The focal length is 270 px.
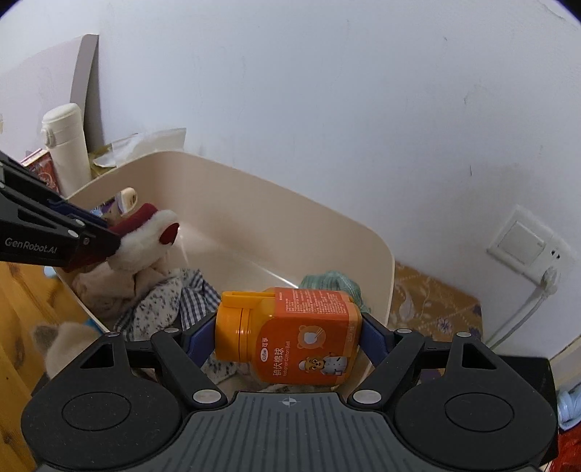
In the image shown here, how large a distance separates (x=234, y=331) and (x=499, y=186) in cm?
35.9

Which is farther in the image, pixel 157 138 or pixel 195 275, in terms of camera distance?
pixel 157 138

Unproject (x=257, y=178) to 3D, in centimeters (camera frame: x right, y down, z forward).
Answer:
(-3.1, -8.0, 27.2)

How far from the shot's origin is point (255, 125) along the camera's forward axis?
0.356 metres

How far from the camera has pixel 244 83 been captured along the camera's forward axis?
318 mm

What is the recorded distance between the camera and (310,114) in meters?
0.319

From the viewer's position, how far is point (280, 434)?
46mm

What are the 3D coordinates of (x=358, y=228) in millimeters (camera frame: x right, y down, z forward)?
(66, -25, 249)

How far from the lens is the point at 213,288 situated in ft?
0.937

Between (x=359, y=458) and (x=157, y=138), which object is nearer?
(x=359, y=458)

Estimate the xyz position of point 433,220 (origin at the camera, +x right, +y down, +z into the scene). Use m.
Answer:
(0.204, -0.049, 0.342)

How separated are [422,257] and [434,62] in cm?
28.3

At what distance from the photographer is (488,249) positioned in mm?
325

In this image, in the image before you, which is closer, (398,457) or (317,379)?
(398,457)

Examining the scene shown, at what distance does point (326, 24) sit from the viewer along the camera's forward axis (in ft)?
0.765

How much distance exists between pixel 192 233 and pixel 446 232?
14.00 inches

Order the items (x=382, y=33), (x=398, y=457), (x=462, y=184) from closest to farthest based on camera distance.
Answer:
(x=398, y=457) → (x=382, y=33) → (x=462, y=184)

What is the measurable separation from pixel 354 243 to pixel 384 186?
0.135 meters

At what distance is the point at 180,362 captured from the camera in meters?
0.071

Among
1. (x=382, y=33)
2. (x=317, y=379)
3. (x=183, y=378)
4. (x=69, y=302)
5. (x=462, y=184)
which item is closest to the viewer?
(x=183, y=378)

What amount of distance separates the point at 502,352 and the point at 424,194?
364mm

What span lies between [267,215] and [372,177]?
0.157 meters

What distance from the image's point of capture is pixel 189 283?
272 mm
